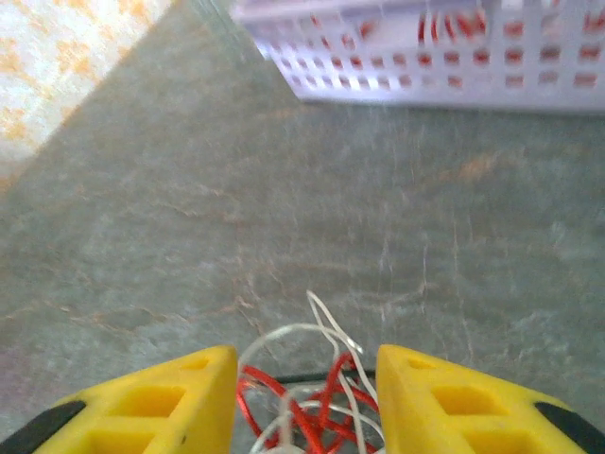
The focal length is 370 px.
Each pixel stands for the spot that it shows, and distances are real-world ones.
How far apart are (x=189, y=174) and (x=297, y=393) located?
0.677 feet

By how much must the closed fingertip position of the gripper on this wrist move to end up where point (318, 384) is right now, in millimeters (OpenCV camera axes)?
(5, 40, 78)

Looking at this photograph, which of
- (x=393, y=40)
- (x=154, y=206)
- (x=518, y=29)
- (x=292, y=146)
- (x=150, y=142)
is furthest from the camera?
(x=150, y=142)

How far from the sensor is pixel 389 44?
20.3 centimetres

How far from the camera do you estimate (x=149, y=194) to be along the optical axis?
1.054 feet

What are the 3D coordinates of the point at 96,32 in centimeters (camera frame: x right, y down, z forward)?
(-33.5, -30.6, 58.5)

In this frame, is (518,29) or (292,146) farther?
(292,146)

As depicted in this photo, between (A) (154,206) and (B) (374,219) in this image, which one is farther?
(A) (154,206)

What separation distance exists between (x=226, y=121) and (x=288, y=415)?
0.252m

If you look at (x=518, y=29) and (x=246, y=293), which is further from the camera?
(x=246, y=293)

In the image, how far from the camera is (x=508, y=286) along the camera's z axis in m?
0.159

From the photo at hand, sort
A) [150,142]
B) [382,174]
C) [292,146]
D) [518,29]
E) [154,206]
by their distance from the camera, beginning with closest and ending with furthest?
[518,29] → [382,174] → [292,146] → [154,206] → [150,142]

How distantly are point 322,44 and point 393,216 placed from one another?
4.57 inches

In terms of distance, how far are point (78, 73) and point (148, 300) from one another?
0.506m

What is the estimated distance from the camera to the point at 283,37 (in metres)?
0.239

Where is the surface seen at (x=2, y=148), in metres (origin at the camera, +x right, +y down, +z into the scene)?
(-0.439, -0.110, 0.529)

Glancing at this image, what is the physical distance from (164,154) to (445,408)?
0.335 meters

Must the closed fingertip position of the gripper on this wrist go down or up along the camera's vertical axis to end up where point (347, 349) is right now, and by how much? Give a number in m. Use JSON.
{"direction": "down", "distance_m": 0.024}

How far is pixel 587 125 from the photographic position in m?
0.183

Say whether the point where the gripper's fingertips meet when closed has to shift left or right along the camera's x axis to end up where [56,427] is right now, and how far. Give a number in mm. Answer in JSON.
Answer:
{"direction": "left", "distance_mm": 39}

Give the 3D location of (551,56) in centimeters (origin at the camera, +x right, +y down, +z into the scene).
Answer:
(11.1, -7.6, 16.6)

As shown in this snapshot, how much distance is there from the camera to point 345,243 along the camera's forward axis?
20.7 centimetres

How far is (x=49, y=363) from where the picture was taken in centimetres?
26.0

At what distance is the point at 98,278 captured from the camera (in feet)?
0.946

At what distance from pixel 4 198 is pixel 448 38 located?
1.764 feet

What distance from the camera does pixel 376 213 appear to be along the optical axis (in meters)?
0.209

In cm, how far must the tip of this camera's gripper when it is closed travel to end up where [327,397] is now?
7.8
